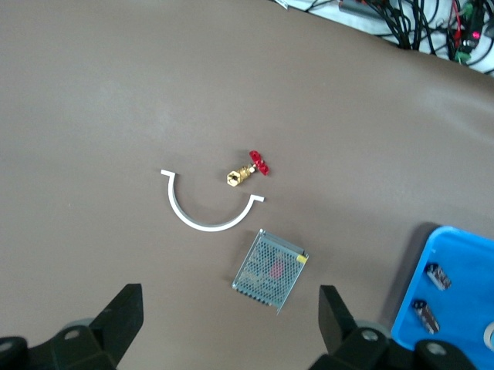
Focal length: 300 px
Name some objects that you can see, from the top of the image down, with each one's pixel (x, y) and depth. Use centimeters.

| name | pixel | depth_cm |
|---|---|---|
| brass valve | [235, 178] | 56.3 |
| white curved plastic handle | [175, 206] | 55.8 |
| metal mesh power supply | [272, 265] | 56.0 |
| blue plastic tray | [463, 311] | 61.2 |

